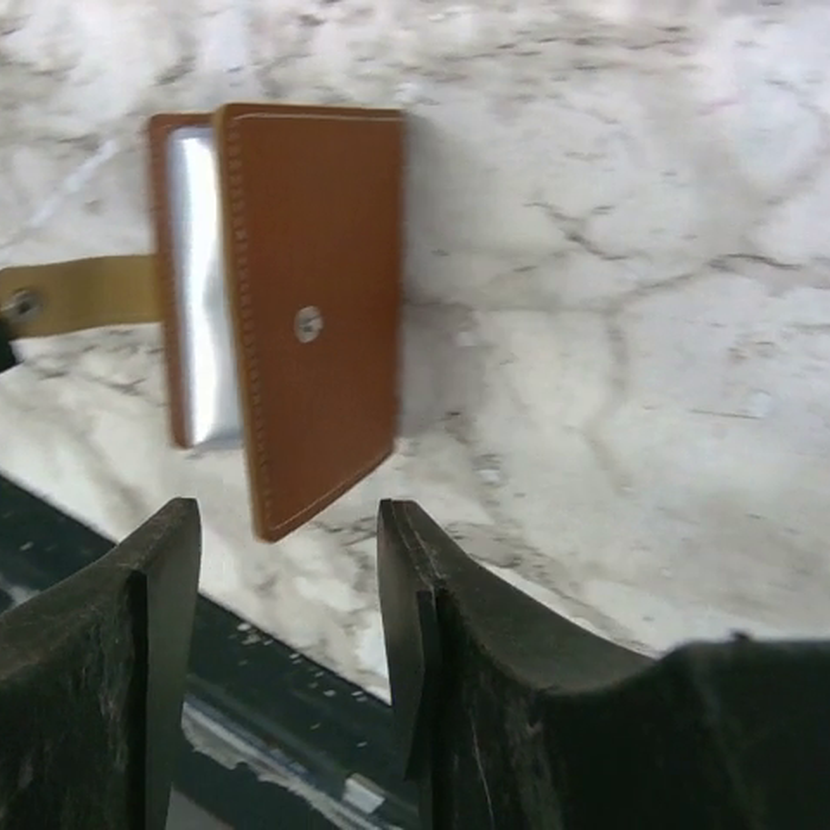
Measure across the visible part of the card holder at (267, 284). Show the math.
True size ≈ 10.7 cm
Opposite edges: (168, 393), (400, 113)
Size in the image = √((400 − 168)² + (393 − 113)²) = 364 px
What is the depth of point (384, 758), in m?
0.307
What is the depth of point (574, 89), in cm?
19.5
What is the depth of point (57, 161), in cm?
29.0
